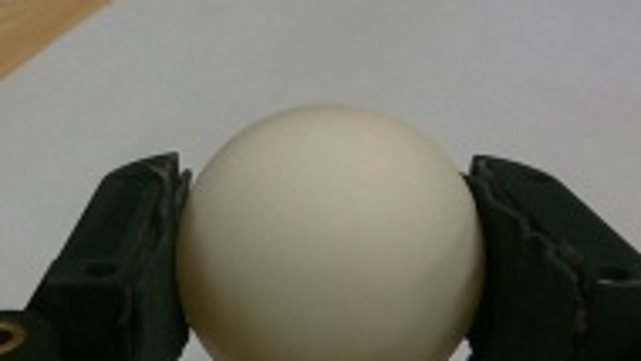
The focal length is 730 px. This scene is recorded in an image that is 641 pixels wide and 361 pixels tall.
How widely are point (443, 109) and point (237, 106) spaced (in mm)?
109

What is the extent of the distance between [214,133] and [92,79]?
0.290ft

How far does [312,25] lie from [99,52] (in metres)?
0.128

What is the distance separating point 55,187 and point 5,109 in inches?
2.91

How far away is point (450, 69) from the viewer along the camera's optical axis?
0.412 m

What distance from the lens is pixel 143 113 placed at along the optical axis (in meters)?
0.393

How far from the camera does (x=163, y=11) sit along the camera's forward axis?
1.493ft

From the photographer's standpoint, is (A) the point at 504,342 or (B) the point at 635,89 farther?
(B) the point at 635,89

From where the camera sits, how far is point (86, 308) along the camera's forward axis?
0.235 feet

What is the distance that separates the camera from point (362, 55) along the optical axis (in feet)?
1.380

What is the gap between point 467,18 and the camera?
0.442 m

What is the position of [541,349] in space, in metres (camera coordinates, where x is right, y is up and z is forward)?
(0.023, -0.018, 0.080)

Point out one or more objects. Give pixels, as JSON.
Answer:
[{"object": "cream ball", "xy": [325, 254]}]

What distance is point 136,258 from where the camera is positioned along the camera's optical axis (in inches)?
3.04

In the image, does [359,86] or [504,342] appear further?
[359,86]

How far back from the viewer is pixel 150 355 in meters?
0.078

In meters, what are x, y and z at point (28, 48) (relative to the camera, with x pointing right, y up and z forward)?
(-0.193, 0.087, 0.469)
